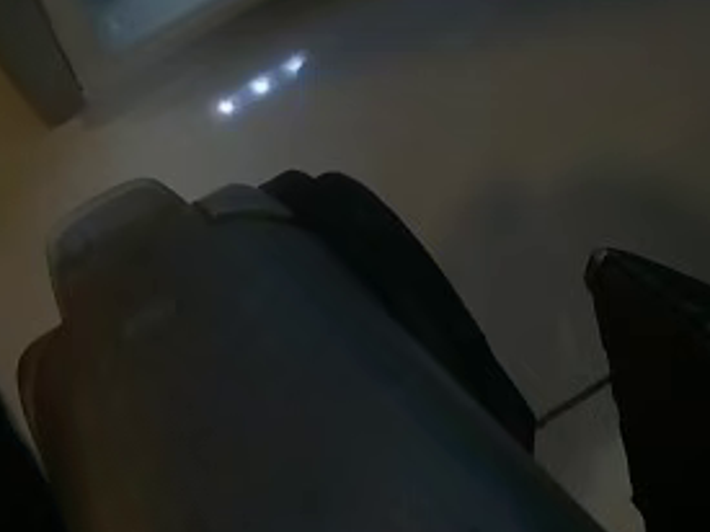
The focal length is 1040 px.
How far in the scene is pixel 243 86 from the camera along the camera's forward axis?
0.532 metres

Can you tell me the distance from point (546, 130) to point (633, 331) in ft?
1.543

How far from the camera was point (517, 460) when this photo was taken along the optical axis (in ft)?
0.445

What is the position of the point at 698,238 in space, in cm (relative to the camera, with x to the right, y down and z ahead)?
(18.1, -1.6, 57.6)

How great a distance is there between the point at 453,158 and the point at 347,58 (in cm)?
7.7

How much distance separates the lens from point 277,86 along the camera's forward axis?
0.535 meters

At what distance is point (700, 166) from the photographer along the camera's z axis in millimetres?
577

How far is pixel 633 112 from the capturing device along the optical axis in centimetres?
57.2

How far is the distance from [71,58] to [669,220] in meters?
0.333

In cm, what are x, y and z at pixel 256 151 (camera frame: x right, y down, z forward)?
(-5.1, -6.0, 53.3)

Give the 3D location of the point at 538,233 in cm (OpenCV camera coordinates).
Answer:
(9.5, -1.8, 56.1)

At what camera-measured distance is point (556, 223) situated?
0.562 m

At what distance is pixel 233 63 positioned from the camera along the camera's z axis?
1.742ft

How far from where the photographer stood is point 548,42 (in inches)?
22.18

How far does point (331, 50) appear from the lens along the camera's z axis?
0.541 meters
